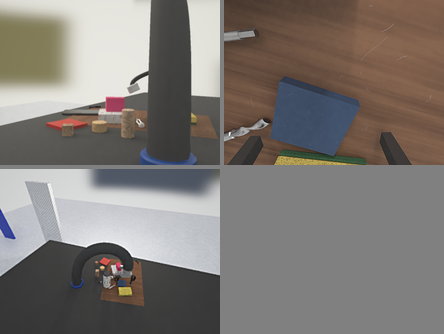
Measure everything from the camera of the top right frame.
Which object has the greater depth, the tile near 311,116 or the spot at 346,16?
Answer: The tile near 311,116.
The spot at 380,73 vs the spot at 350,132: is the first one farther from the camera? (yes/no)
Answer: No.
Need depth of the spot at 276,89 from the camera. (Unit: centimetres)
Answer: 10 cm.
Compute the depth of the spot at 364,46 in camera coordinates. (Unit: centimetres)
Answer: 8 cm.
